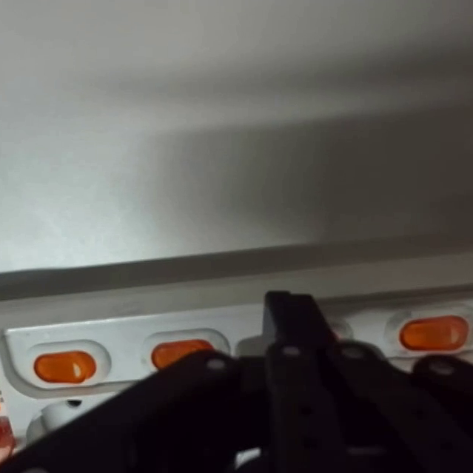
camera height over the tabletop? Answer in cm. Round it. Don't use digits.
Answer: Twenty centimetres
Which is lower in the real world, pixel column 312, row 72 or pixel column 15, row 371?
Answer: Pixel column 312, row 72
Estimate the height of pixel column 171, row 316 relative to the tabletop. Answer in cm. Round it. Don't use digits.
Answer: Four centimetres
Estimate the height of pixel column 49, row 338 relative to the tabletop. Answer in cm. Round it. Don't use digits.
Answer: Four centimetres
